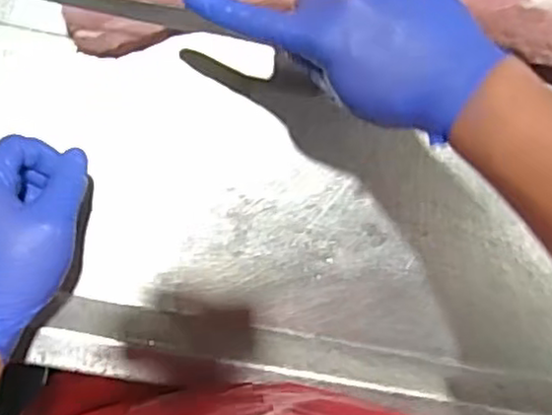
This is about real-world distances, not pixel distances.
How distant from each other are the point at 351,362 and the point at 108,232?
20.9 cm

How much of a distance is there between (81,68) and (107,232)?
124 mm

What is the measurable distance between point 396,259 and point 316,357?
3.89 inches

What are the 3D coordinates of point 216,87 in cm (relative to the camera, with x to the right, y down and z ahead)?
(-4.6, -9.2, 52.0)

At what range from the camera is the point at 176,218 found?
0.523m

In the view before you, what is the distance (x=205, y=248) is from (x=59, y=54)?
0.595 feet

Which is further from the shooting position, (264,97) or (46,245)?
(264,97)

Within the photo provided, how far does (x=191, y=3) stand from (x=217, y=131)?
12.6 cm

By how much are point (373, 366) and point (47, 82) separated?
326 millimetres

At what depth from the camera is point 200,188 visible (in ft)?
1.719

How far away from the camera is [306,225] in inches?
21.06

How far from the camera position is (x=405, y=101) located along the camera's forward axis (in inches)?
15.11

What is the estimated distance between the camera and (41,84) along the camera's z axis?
0.503 metres

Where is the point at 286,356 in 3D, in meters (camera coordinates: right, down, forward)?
(0.007, 0.111, 0.521)

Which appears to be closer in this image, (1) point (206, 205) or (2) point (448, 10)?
(2) point (448, 10)

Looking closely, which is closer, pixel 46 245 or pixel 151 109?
pixel 46 245

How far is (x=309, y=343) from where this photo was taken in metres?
0.530

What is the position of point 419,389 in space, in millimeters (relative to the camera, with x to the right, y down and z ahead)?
(109, 139, 536)

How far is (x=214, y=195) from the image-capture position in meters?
0.526

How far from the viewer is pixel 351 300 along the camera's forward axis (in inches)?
21.33

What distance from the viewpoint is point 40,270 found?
397 mm
